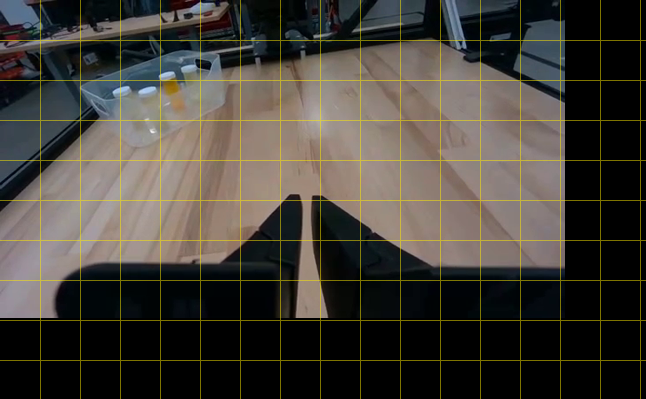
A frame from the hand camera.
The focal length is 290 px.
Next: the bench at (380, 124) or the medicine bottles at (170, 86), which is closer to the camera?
The bench

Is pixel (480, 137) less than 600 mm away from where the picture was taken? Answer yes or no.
Yes

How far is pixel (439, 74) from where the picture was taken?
Roughly 501 mm

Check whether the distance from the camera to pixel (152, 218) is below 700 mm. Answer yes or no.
Yes

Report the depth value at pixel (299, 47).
Roughly 681 mm

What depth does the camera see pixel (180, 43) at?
Roughly 3239 mm

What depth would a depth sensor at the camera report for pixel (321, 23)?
Roughly 3076 mm

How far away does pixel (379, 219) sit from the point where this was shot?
Roughly 263 mm

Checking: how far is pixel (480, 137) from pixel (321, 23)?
Roughly 3110 mm

